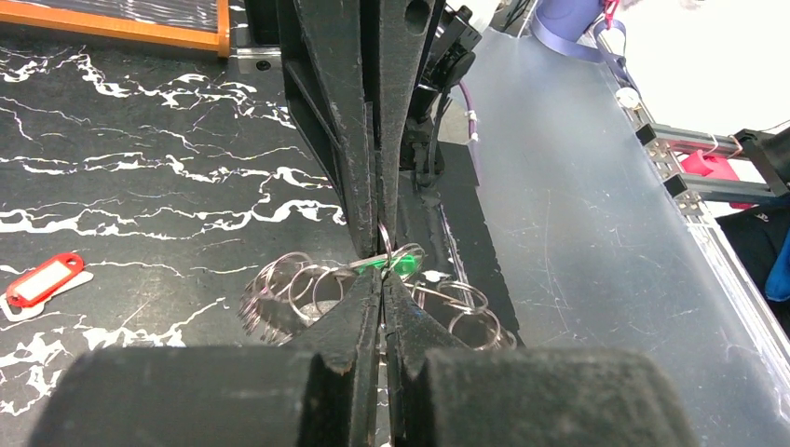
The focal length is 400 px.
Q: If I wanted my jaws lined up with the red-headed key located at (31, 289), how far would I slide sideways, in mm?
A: Left by 249 mm.
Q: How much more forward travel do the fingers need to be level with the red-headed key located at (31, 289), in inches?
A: ~2.5 in.
